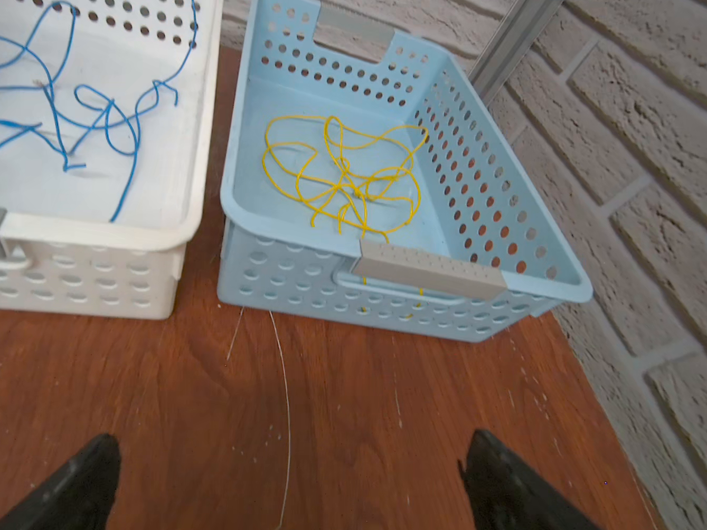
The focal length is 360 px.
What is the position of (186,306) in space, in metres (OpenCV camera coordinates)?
(-0.098, 0.023, 0.194)

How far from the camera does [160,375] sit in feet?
0.556

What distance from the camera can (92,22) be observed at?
0.271 metres

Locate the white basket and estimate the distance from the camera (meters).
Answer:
(111, 280), 0.144 meters

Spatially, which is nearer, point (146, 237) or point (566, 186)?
point (146, 237)

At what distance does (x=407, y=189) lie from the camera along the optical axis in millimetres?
351

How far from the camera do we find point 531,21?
0.455 m

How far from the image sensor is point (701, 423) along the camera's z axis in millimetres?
297

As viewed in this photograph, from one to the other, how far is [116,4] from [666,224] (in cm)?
49.0

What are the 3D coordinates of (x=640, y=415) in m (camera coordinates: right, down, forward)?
(0.222, 0.110, 0.329)

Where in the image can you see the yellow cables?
(344,170)

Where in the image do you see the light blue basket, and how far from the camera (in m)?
[299,291], 0.193 m

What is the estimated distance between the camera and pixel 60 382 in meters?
0.148

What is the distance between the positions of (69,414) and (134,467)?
0.037 meters

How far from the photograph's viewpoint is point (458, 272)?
18.4 centimetres

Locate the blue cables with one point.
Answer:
(52,107)

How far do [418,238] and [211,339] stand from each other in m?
0.192

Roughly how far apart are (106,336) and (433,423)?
0.632 ft

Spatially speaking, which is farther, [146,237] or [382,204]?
[382,204]

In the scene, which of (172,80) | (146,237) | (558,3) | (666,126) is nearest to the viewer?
(146,237)

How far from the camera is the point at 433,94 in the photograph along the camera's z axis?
1.309 feet
